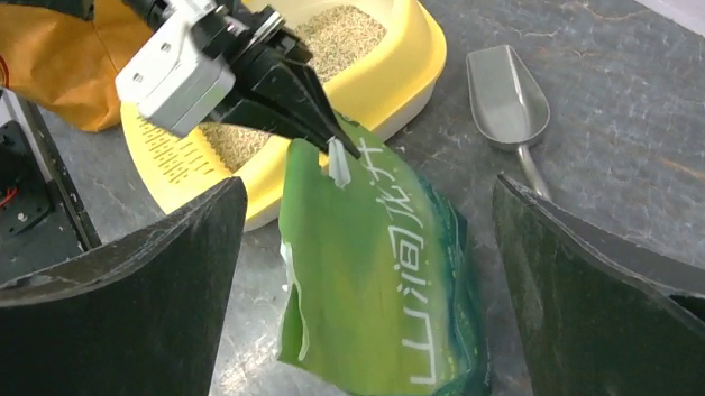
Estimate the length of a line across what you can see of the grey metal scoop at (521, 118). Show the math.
True size ≈ 7.6 cm
Edge pixels: (489, 140), (547, 102)
Apparent size = √((547 - 489)² + (140 - 102)²) = 69 px
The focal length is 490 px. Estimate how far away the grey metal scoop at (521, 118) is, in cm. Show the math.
Depth = focal length · true size / apparent size = 490 · 7.6 / 69 = 54.0 cm
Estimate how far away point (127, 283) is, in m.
0.077
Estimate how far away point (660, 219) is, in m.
0.478
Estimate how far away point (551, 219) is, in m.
0.106
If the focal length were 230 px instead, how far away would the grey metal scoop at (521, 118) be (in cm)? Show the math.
Depth = focal length · true size / apparent size = 230 · 7.6 / 69 = 25.3 cm
